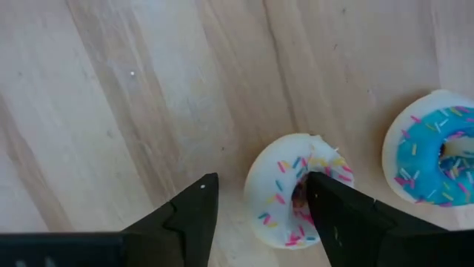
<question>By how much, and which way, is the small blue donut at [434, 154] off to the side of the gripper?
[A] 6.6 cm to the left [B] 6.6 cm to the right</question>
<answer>[B] 6.6 cm to the right</answer>
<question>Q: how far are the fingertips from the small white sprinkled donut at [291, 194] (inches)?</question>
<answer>0.7 in.</answer>
